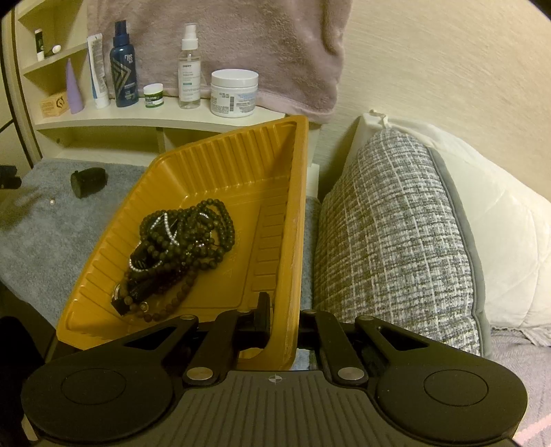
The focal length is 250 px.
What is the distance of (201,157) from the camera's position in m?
0.298

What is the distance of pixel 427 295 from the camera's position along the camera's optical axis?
161 mm

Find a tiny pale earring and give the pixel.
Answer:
(52, 202)

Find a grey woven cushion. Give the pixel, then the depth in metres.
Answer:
(396, 241), 0.193 metres

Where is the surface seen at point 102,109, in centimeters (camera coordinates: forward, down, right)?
(32.9, -22.2, -29.6)

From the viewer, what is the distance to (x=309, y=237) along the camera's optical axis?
317 mm

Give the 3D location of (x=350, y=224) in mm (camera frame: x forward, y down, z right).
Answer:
(243, -14, 73)

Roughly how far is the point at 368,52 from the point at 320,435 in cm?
42.9

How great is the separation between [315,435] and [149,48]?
463 millimetres

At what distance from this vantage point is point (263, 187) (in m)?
0.296

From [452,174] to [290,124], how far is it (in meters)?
0.205

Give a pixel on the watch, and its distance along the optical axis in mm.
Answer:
(87, 182), 310 mm

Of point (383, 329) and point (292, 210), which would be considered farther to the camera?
point (292, 210)

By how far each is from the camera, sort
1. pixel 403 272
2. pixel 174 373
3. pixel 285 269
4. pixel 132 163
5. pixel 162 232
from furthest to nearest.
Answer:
pixel 132 163 → pixel 162 232 → pixel 403 272 → pixel 285 269 → pixel 174 373

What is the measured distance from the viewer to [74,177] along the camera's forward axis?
30.2cm

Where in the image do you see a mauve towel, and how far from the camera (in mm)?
(275,52), 285 mm

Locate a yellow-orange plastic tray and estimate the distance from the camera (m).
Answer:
[241, 165], 0.299 m

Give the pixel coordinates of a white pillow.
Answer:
[499,224]

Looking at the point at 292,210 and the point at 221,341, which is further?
the point at 292,210

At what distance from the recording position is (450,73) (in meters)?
0.277

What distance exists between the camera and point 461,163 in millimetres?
254

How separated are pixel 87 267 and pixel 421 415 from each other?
0.233 metres

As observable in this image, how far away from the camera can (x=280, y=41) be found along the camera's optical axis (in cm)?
27.0
